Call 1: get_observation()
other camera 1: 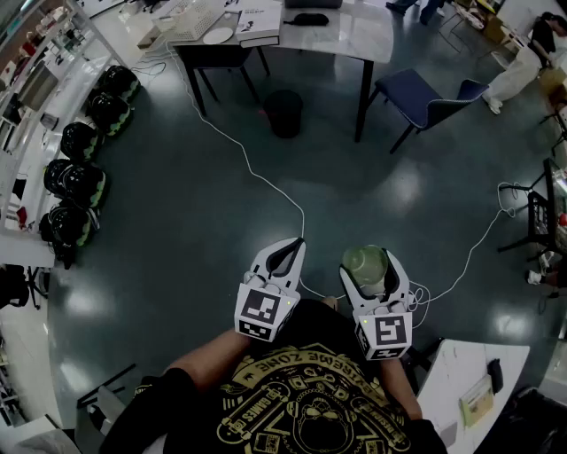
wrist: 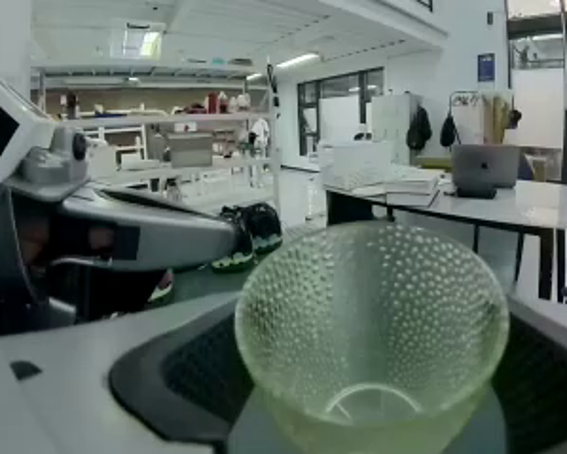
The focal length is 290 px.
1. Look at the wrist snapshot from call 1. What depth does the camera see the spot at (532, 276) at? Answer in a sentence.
It's roughly 1.49m from the lens.
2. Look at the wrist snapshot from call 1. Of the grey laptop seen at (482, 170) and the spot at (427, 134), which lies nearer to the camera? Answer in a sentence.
The nearer one is the grey laptop seen at (482, 170).
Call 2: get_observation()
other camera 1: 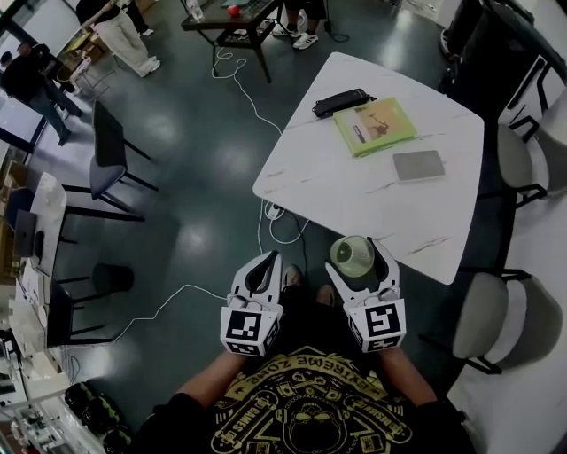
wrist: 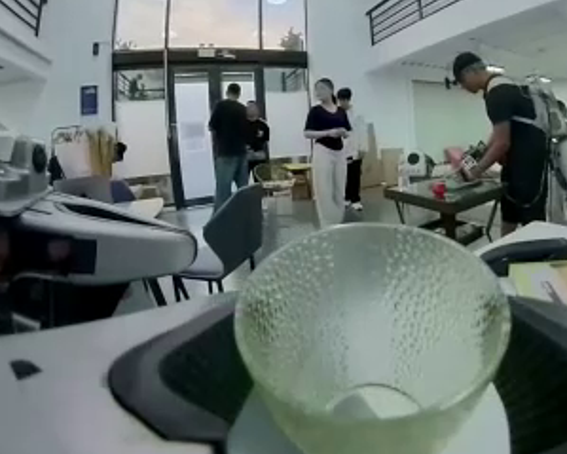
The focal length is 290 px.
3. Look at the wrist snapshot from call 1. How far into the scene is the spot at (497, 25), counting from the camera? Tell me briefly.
Around 2.83m.
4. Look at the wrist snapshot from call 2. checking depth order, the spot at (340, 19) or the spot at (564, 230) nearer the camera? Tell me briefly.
Going with the spot at (564, 230).
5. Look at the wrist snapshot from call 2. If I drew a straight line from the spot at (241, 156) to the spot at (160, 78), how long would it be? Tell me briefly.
Best guess: 2.58m.
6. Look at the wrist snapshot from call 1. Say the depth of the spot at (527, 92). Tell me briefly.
About 2.98m.
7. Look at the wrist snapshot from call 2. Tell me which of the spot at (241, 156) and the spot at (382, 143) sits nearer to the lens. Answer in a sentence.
The spot at (241, 156) is nearer the lens.
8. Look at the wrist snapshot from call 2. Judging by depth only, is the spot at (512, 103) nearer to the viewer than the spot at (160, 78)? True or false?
True
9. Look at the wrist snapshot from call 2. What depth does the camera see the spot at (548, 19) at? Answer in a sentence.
I'd estimate 1.88m.
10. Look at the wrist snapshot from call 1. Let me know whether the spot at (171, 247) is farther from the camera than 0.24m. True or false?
False
